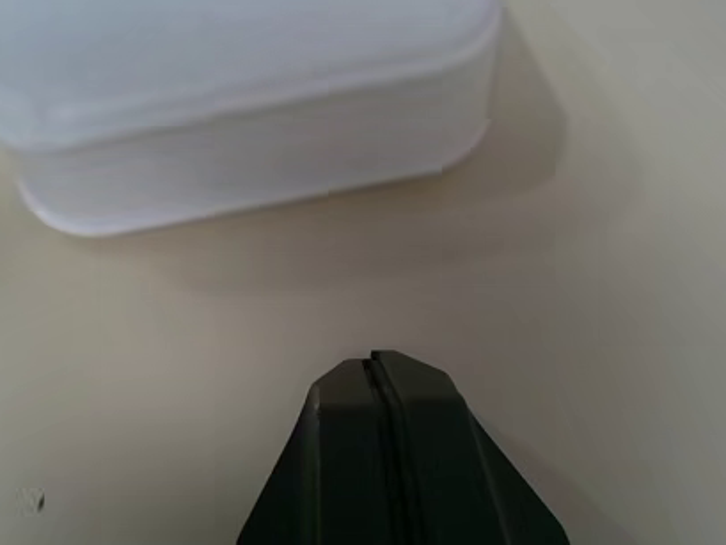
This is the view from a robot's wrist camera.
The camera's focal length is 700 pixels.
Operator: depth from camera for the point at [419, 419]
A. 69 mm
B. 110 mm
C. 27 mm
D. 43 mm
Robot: A
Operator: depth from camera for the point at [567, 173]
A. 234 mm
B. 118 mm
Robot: B
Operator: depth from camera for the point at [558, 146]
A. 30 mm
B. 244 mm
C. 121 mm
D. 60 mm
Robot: C
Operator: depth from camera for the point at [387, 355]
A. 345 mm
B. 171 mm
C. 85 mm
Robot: C
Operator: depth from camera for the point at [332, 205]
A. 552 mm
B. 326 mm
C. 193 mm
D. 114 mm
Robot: D
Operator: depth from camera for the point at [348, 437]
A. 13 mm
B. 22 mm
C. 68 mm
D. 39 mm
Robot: C
